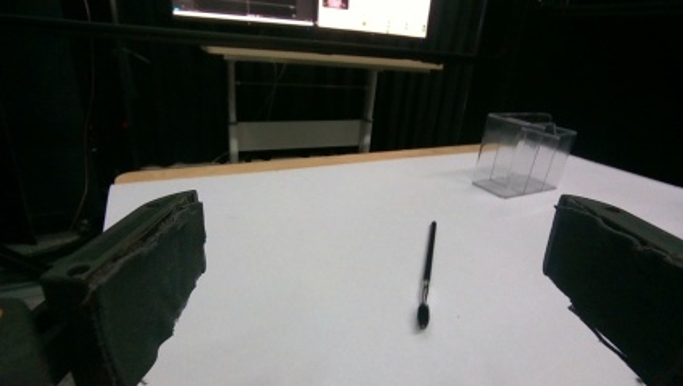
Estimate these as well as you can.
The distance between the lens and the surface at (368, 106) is 1.94 m.
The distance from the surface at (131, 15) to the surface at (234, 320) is 1.54 m.
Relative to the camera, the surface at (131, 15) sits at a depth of 1.34 m.
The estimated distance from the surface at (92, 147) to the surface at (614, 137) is 1.83 m.
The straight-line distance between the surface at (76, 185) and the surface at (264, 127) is 0.86 m.
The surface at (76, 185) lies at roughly 1.20 m from the camera.
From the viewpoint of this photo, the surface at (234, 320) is 0.23 m away.
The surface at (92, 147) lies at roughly 1.22 m from the camera.
